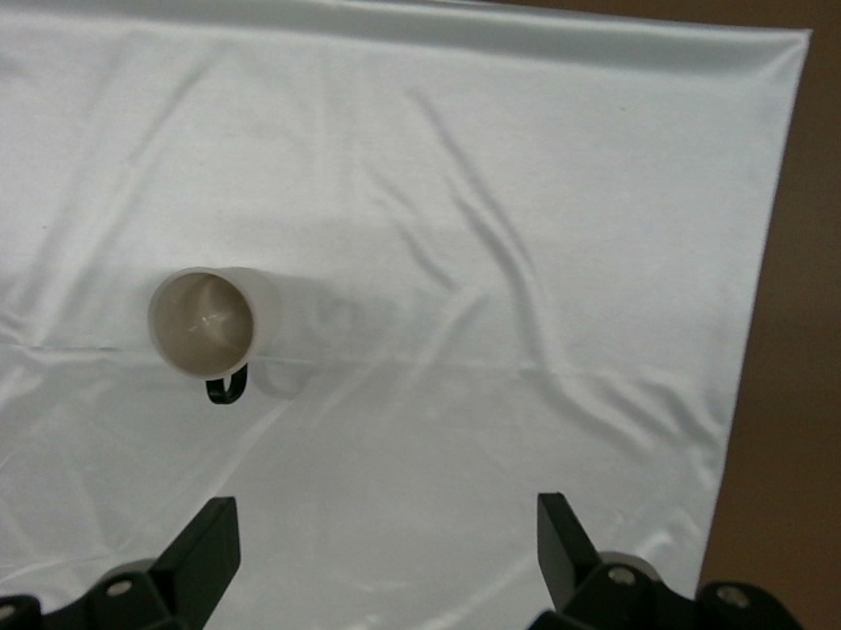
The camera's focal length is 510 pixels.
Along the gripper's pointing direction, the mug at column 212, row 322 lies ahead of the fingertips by 35 centimeters.
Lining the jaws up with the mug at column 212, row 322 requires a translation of 20 centimeters left and 1 centimeter up.
